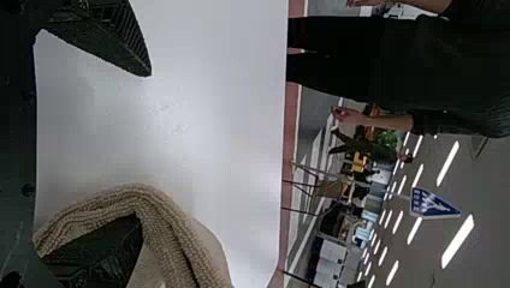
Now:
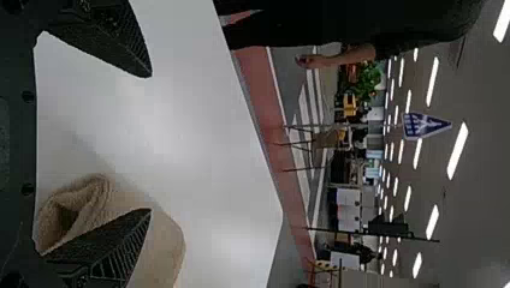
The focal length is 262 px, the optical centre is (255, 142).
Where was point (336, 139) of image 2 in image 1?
[338, 191]
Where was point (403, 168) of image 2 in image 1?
[396, 240]
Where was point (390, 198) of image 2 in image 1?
[373, 266]
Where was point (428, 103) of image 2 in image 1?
[438, 183]
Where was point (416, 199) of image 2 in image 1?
[400, 277]
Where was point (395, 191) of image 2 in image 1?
[381, 260]
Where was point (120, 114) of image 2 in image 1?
[171, 135]
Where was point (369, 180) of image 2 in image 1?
[358, 240]
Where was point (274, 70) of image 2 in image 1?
[299, 107]
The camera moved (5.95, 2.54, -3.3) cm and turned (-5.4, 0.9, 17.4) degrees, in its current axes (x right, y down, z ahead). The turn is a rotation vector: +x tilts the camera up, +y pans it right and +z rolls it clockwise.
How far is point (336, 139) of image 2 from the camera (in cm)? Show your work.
In image 1: (338, 191)
Lens distortion: small
Corrected for the turn = (338, 191) rotated by (5.4, -0.9, -17.4) degrees = (340, 140)
Shift in x = 340 − 336 = 4 px, too small to triangulate
Depth ≈ 372.6 cm
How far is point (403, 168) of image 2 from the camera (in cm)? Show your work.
In image 1: (396, 240)
Lens distortion: small
Corrected for the turn = (396, 240) rotated by (5.4, -0.9, -17.4) degrees = (406, 168)
Shift in x = 406 − 403 = 3 px, too small to triangulate
Depth ≈ 713.2 cm
